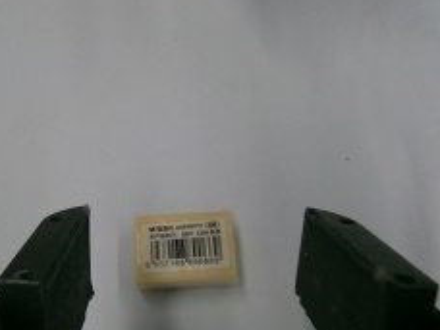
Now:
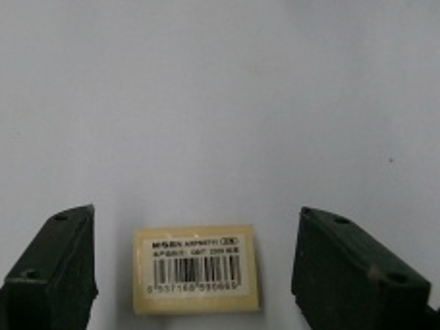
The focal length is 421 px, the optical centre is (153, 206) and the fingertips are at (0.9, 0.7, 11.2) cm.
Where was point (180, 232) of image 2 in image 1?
[171, 218]
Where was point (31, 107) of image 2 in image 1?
[42, 119]
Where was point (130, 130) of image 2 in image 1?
[128, 137]
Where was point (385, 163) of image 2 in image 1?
[342, 161]
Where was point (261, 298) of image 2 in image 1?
[240, 270]
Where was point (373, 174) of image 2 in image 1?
[333, 171]
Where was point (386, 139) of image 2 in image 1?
[344, 142]
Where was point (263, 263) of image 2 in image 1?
[241, 241]
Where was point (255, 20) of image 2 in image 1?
[234, 43]
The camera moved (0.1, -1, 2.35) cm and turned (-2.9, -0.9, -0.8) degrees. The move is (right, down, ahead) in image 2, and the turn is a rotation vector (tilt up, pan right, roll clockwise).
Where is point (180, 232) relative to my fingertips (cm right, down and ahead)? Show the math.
In image 1: (171, 218)
Lens distortion: small
With the camera's turn undone = (171, 218) rotated by (2.9, 0.9, 0.8) degrees = (178, 197)
Shift in y = 197 - 232 = -35 px
Pixels from centre = 197 - 206 = -9 px
Depth = (focal length * move down - pixels from centre * move ahead) / shift = (421 * (-1) - (-9) * 2.35) / (-35) = (-421 - (-21.15)) / (-35) = -399.85 / (-35) = 11.4 cm
Right of the camera = (x - centre x) * depth / focal length = (180 - 153) * 11.4 / 421 = 0.7 cm
Down from the camera = (y - centre y) * depth / focal length = (232 - 206) * 11.4 / 421 = 0.7 cm
From the fingertips = (right, down, depth) - fingertips = (0.7, 0.7, 11.4) - (0.9, 0.7, 11.2) = (-0.2, 0.0, 0.2) cm
Between the fingers? yes
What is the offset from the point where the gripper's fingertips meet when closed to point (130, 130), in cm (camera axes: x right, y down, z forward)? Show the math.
In image 1: (128, 137)
Lens distortion: small
With the camera's turn undone = (128, 137) rotated by (2.9, 0.9, 0.8) degrees = (136, 115)
Shift in y = 115 - 130 = -15 px
Pixels from centre = 115 - 206 = -91 px
Depth = (focal length * move down - pixels from centre * move ahead) / shift = (421 * (-1) - (-91) * 2.35) / (-15) = (-421 - (-213.85)) / (-15) = -207.15 / (-15) = 13.8 cm
Right of the camera = (x - centre x) * depth / focal length = (130 - 153) * 13.8 / 421 = -0.8 cm
Down from the camera = (y - centre y) * depth / focal length = (130 - 206) * 13.8 / 421 = -2.5 cm
From the fingertips = (right, down, depth) - fingertips = (-0.8, -2.5, 13.8) - (0.9, 0.7, 11.2) = (-1.7, -3.2, 2.6) cm
Between the fingers? no
